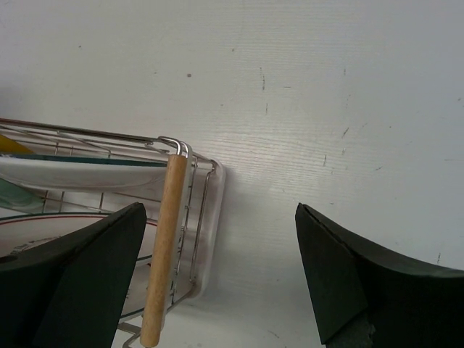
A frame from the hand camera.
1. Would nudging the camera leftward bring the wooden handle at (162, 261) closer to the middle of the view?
yes
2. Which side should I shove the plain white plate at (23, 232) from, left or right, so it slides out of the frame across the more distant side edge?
left
